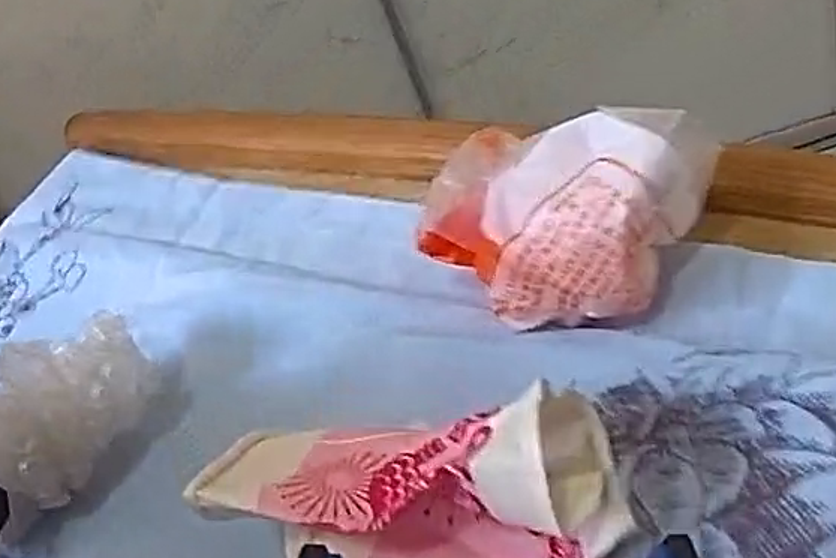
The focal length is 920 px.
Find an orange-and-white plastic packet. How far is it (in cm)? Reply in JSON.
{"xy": [561, 222], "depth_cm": 21.1}
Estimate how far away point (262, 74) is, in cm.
73.0
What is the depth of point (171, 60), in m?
0.70
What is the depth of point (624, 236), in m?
0.21
